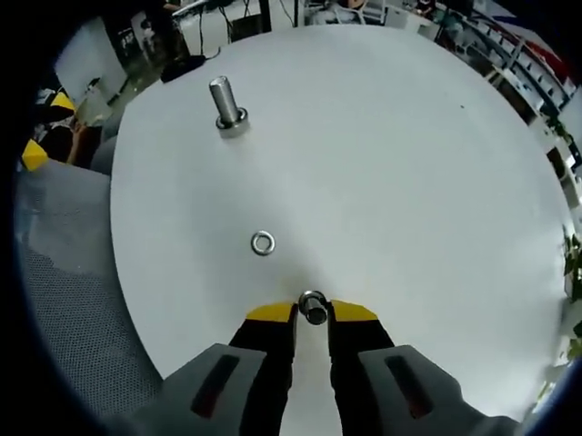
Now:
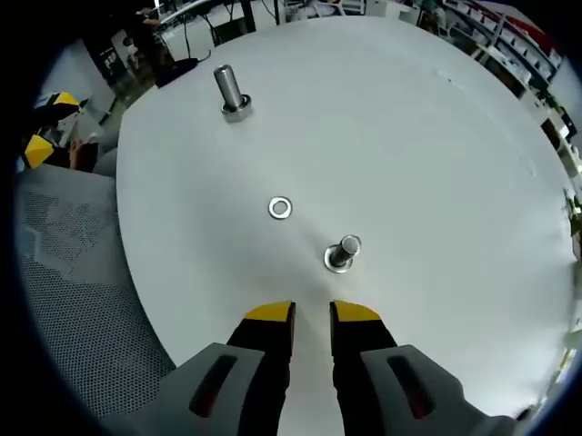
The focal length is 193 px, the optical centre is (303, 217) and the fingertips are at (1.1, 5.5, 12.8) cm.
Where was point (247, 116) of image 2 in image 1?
[243, 132]
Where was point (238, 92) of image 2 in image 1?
[235, 106]
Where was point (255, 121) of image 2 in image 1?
[251, 137]
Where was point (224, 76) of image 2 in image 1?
[219, 90]
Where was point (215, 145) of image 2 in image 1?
[207, 162]
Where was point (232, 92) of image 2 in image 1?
[228, 106]
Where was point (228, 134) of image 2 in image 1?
[222, 151]
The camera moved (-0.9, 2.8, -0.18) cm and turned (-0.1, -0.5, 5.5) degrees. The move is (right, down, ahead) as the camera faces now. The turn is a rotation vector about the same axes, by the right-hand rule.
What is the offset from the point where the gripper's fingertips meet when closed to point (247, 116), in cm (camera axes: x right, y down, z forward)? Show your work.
Same point in image 1: (243, 132)
Lens distortion: too large to triangulate
Depth by eye ~ 18.9 cm
Right of the camera ~ -6.3 cm
Down from the camera ~ -11.4 cm
Offset = (right, down, depth) - fingertips = (-6.3, -11.4, 18.9) - (1.1, 5.5, 12.8) = (-7.4, -16.9, 6.1) cm
Between the fingers? no
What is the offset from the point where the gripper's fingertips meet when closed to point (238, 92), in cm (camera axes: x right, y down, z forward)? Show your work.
Same point in image 1: (235, 106)
Lens distortion: too large to triangulate
Depth by eye ~ 16.2 cm
Right of the camera ~ -6.8 cm
Down from the camera ~ -13.2 cm
Offset = (right, down, depth) - fingertips = (-6.8, -13.2, 16.2) - (1.1, 5.5, 12.8) = (-7.9, -18.7, 3.4) cm
Between the fingers? no
